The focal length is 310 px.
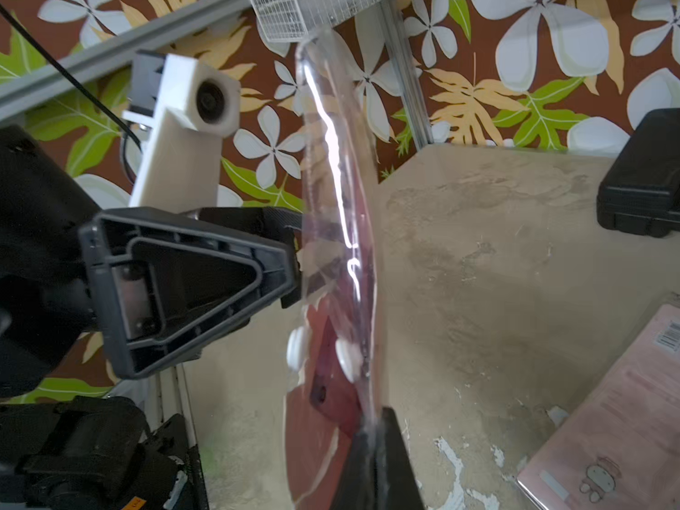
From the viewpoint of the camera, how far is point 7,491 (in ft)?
0.91

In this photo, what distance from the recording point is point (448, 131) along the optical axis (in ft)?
2.46

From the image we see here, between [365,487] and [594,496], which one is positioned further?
[594,496]

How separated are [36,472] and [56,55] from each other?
475 millimetres

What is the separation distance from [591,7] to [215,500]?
2.519ft

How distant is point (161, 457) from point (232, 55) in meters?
0.58

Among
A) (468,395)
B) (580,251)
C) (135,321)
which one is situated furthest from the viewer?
(580,251)

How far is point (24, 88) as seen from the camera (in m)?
0.44

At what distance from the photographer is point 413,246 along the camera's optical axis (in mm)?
511

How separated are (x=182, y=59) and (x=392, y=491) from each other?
0.625 feet

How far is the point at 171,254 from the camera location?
0.453ft

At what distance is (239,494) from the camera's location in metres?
0.36

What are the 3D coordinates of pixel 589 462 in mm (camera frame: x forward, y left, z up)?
(222, -197, -152)

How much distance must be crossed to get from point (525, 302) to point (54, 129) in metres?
0.68

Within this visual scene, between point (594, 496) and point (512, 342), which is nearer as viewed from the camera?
point (594, 496)

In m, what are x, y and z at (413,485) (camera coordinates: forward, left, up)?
(0.065, -0.016, -0.046)

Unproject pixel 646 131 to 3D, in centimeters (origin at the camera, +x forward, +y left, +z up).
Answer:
(35.7, -39.9, 15.0)

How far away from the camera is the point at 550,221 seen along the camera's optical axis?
41.0 centimetres

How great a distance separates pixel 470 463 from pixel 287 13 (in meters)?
0.58

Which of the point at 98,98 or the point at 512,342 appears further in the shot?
the point at 98,98

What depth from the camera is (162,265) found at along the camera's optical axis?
0.14m

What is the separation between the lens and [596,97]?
45.1 centimetres

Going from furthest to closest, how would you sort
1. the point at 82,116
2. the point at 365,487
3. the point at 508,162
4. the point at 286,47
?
the point at 286,47 > the point at 508,162 > the point at 82,116 > the point at 365,487
